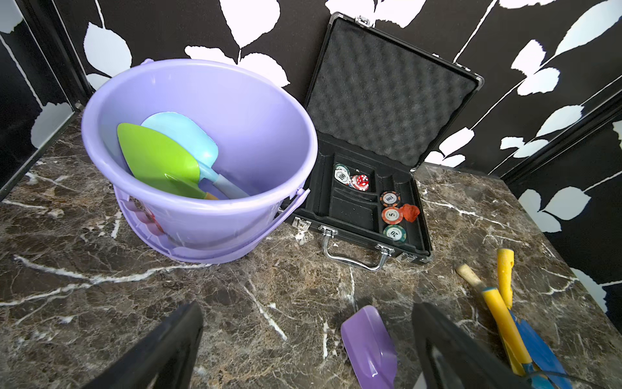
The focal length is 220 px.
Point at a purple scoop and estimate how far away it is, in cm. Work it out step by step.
Location: (368, 343)
Edge pixels: (349, 358), (392, 341)
Size in pixels = sqrt((392 - 349)**2 + (358 - 341)**2) = 46 px
Physical size ~ 6.1 cm
Depth = focal length * physical size / size in pixels = 220 * 6.1 / 46 = 29.2 cm
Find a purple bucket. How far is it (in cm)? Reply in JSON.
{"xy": [258, 124], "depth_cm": 31.7}
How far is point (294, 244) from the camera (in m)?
0.36
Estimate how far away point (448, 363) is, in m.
0.07
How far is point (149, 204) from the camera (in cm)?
15.9
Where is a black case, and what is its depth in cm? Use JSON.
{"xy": [387, 96], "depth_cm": 43.7}
